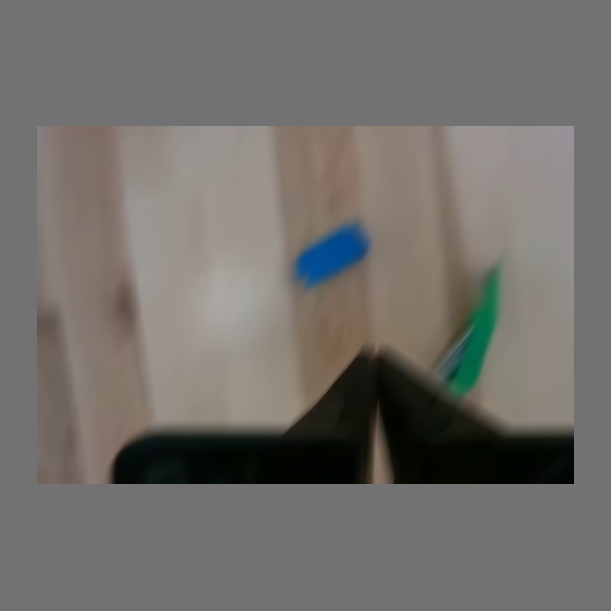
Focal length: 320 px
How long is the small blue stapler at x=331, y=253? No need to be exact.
4 centimeters
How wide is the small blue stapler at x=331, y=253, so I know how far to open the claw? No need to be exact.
2 centimeters
